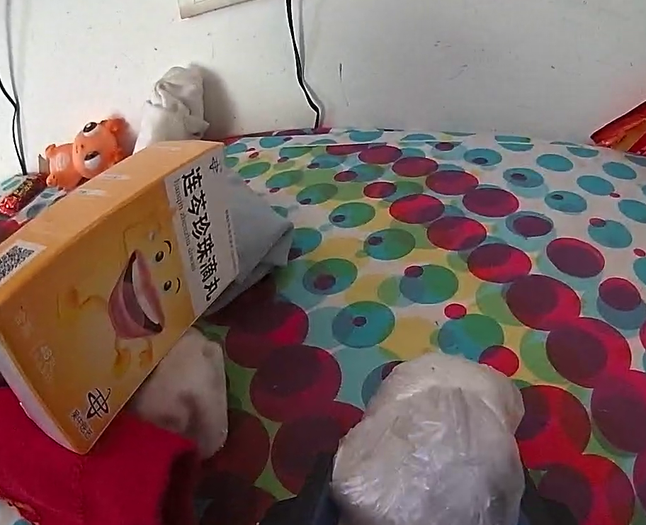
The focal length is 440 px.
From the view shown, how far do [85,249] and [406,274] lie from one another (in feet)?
0.437

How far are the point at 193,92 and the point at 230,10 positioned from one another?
0.069 metres

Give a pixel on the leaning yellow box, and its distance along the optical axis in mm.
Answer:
(93, 291), 96 mm

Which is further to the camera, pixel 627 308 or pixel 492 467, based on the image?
pixel 627 308

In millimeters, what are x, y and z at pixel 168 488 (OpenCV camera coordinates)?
(-42, 53, 94)

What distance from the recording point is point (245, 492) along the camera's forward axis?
12.4cm

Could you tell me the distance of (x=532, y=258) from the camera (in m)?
0.181

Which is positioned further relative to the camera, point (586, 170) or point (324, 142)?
point (324, 142)

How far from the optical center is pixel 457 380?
0.099m

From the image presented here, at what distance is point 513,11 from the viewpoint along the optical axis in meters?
0.235

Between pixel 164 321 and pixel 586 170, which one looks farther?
pixel 586 170

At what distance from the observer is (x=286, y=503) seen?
0.281 ft

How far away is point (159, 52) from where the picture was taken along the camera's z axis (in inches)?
12.70

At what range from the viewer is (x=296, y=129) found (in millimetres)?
341

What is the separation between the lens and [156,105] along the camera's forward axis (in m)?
0.305

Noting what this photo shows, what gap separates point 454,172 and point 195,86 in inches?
8.25

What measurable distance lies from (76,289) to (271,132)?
0.275 metres

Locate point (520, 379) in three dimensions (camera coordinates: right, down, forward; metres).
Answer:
(0.068, 0.039, 0.134)
